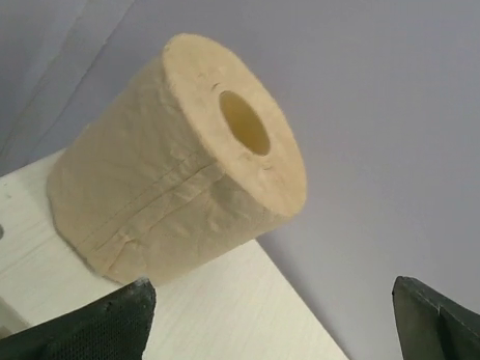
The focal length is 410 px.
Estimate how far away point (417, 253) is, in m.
0.368
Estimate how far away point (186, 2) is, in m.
0.324
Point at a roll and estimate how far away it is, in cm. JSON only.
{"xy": [188, 168], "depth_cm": 19.4}
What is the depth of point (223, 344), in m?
0.293
